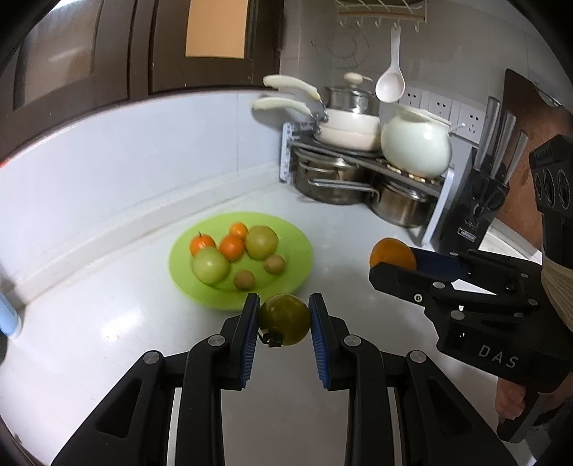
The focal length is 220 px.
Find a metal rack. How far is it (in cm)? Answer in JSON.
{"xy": [362, 161], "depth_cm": 39.8}
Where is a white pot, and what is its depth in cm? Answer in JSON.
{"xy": [415, 147], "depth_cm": 31.2}
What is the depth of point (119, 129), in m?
0.25
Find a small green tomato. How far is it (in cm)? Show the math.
Position in the image: (284, 318)
Opposite edges: (264, 302), (307, 334)
Size in pixels = √((307 − 264)² + (334 − 302)²) = 54 px
Actual size ≈ 2.8 cm
Depth = focal length × actual size ÷ size in pixels = 220 × 2.8 ÷ 54 = 11.4 cm
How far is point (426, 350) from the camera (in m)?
0.22
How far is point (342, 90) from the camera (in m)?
0.38
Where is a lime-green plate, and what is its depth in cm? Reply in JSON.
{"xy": [297, 244], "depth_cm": 35.2}
